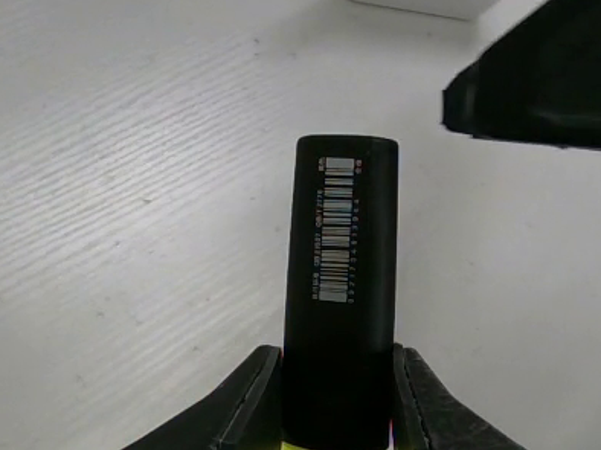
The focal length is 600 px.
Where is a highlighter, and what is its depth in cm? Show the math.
Position in the image: (337, 383)
Endpoints: (284, 354), (391, 357)
Apparent size = sqrt((391 - 284)^2 + (357 - 354)^2) = 107 px
Real size: about 2.4 cm
Distance = focal length * real size / apparent size = 600 * 2.4 / 107 = 13.5 cm
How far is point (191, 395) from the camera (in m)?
0.24
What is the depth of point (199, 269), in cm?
24.8
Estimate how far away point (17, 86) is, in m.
0.23
